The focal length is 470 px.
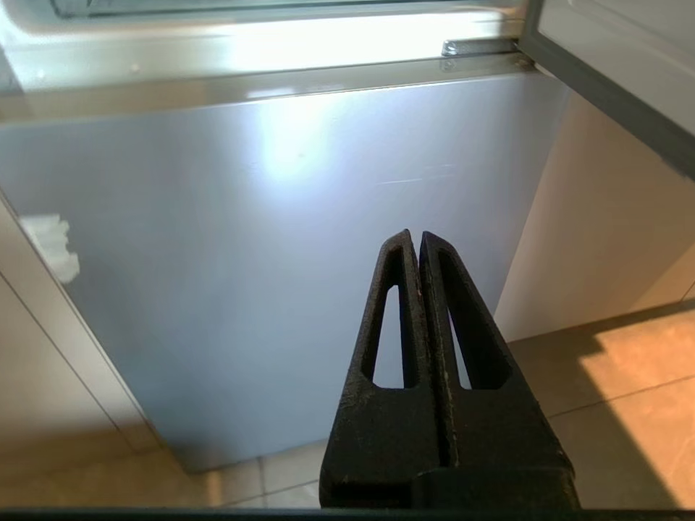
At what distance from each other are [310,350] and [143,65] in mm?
467

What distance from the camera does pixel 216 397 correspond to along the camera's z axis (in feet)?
2.60

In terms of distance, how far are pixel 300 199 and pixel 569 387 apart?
0.90m

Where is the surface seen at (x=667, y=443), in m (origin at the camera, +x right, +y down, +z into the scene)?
(0.727, 0.416, 1.006)

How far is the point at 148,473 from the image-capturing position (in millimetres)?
1000

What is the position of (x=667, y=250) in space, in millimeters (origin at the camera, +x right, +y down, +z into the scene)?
(690, -21, 961)

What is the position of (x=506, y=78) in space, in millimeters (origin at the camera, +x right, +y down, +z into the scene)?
(177, -204, 511)

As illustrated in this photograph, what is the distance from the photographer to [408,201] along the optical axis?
0.60m

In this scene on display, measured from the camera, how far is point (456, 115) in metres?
0.53

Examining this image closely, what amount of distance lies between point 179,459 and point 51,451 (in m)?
0.26

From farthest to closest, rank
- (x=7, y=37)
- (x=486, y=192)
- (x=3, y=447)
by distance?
1. (x=3, y=447)
2. (x=486, y=192)
3. (x=7, y=37)

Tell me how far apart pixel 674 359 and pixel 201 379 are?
115.1 cm

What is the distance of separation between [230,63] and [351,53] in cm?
13.0

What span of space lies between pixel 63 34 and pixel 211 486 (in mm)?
857

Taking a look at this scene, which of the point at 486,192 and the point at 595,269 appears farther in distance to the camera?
the point at 595,269

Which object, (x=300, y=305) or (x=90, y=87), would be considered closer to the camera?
(x=90, y=87)

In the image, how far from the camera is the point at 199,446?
897 mm

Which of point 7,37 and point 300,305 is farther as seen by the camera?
point 300,305

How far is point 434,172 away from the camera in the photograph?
0.57 meters

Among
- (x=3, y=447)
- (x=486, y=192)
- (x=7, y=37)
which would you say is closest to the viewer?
(x=7, y=37)

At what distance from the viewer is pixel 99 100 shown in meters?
0.46

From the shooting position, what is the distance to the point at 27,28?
1.446 ft

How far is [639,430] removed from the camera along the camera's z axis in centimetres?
102.9
